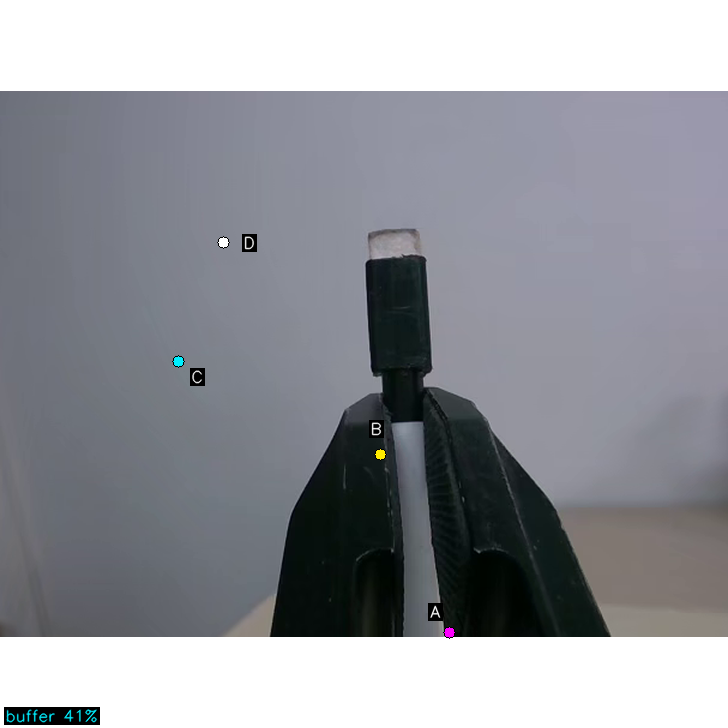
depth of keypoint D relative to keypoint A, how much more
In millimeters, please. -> 667 mm.
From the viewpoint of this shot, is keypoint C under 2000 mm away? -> Yep.
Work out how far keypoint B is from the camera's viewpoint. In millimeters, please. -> 72 mm.
